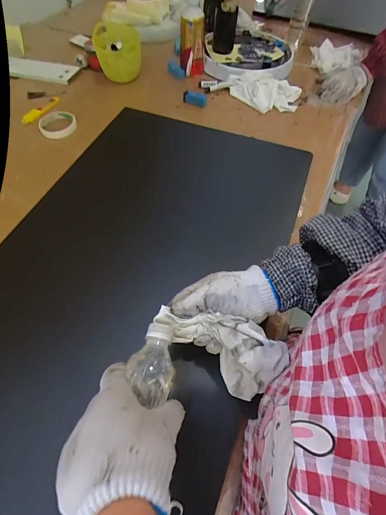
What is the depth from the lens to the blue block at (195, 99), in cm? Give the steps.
Edges: (183, 95), (206, 101)
True size across the line of sight ≈ 6.7 cm
Apparent size = √((206 − 183)² + (101 − 95)²) = 24 px
Focal length ≈ 280 px
Distance = focal length × true size ÷ apparent size = 280 × 6.7 ÷ 24 = 78.2 cm
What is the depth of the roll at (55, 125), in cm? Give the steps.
Edges: (38, 125), (77, 125)
True size across the line of sight ≈ 10.1 cm
Apparent size = 77 − 38 = 39 px
Distance = focal length × true size ÷ apparent size = 280 × 10.1 ÷ 39 = 72.5 cm
